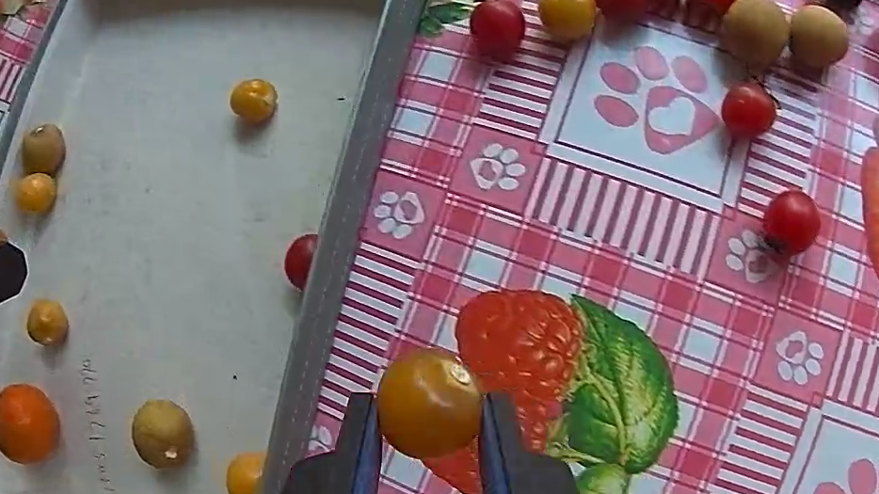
In this photo, the way the tray at <182, 207> must go, left or right, to reach the orange at <24, 420> is left.
Since the orange at <24, 420> won't move, the yellow-orange tomato at <427, 390> must go to the left in the image to meet it.
toward the tray at <182, 207>, the camera-relative depth direction for the yellow-orange tomato at <427, 390>: farther
